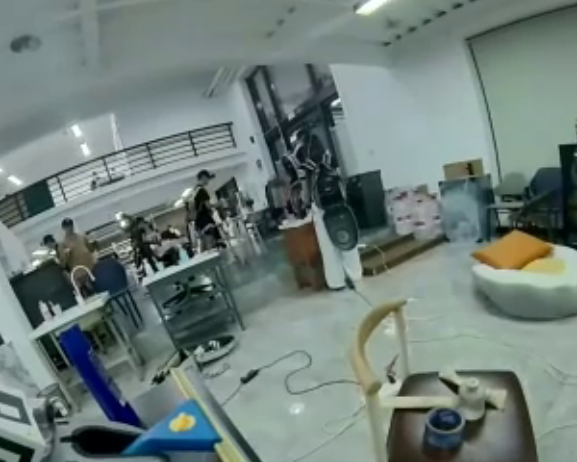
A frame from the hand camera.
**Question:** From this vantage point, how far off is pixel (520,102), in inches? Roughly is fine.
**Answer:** Its depth is about 124 inches.

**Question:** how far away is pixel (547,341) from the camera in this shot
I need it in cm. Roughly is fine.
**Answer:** Roughly 122 centimeters.

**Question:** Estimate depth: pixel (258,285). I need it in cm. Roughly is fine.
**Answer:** I'd estimate 329 centimeters.

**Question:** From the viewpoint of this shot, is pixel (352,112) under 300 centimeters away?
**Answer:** no

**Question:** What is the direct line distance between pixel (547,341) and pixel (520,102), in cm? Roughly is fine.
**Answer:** roughly 327 centimeters

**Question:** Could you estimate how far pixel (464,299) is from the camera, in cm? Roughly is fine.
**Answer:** I'd estimate 201 centimeters.

